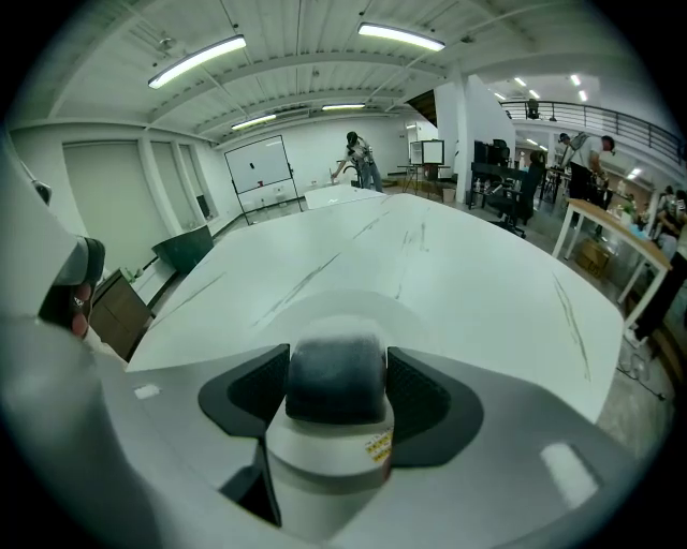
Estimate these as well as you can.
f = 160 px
- farther item, pixel (298,168) vs pixel (204,171): pixel (298,168)
- straight-line distance pixel (422,346) to the plate at (281,320) (centimetres): 14
- pixel (422,346) observed depth (centimetres): 12
- pixel (204,171)–pixel (298,168) distance (centimetres): 278
